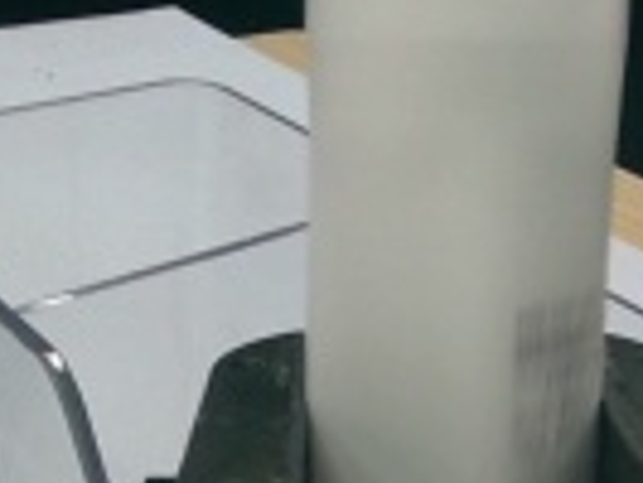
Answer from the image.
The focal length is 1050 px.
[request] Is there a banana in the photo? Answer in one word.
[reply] No
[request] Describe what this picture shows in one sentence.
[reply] A blurry close-up shows a pale upright cylinder with faint dark marks between dark gripper fingers, with white surfaces outlined by dark lines behind it.
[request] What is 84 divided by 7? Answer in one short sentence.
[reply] 84 divided by 7 is 12.
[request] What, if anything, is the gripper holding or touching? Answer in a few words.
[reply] A pale, off-white cylinder
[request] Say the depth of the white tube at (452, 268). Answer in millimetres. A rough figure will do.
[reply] approx. 82 millimeters
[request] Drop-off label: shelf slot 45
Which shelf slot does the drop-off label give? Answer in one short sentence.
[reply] The label gives shelf slot 45.
